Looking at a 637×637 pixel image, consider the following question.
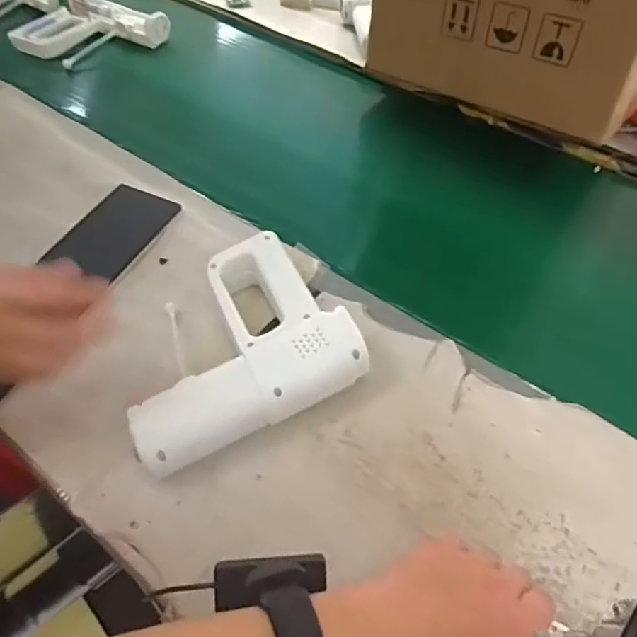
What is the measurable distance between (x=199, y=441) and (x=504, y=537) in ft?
0.84

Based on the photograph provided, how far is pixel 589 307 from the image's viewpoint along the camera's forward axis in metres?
0.82

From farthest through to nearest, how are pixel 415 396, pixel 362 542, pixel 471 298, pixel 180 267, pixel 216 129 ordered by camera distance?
pixel 216 129 → pixel 471 298 → pixel 180 267 → pixel 415 396 → pixel 362 542

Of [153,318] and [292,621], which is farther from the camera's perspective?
[153,318]

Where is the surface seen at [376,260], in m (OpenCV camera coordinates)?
(0.087, -0.086, 0.834)

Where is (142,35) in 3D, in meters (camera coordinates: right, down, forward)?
(-0.334, -0.537, 1.059)

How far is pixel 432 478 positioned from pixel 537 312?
0.47 metres

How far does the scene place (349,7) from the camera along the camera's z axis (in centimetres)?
102.9

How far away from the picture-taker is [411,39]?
0.85 metres

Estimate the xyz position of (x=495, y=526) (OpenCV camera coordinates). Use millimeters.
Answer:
(142, 167, 447)

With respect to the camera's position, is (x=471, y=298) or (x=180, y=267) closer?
(x=180, y=267)

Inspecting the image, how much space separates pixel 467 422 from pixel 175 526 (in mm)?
268

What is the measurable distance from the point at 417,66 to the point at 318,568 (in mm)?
778

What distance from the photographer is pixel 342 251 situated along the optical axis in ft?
2.66

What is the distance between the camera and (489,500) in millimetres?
461

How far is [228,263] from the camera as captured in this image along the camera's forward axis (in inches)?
22.49

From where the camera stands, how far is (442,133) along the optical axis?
3.163 feet

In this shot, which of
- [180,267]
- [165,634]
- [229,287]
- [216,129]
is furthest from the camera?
[216,129]

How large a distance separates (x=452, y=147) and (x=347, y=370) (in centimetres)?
60.7

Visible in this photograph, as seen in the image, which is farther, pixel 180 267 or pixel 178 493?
pixel 180 267

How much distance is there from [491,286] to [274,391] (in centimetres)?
51.2

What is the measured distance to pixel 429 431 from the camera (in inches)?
19.67

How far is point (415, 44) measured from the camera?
2.812ft
